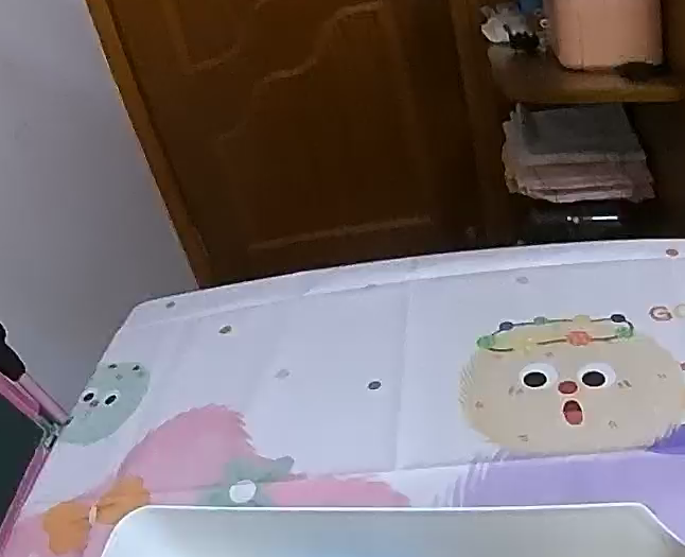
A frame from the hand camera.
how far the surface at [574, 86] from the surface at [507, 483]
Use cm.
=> 77.3
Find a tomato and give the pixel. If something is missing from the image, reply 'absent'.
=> absent
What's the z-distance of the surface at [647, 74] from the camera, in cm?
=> 95.5
